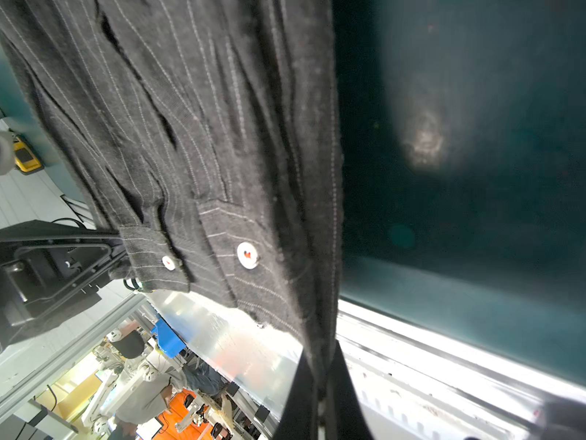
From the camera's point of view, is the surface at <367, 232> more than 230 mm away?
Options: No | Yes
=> No
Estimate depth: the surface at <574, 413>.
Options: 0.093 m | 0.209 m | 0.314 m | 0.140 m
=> 0.093 m
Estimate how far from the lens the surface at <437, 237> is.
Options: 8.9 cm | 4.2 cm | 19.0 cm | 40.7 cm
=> 8.9 cm
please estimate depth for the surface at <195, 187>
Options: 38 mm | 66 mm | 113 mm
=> 113 mm
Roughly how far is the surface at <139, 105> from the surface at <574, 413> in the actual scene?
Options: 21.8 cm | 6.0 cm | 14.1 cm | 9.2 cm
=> 21.8 cm
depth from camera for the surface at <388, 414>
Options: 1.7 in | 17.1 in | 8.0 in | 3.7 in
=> 8.0 in
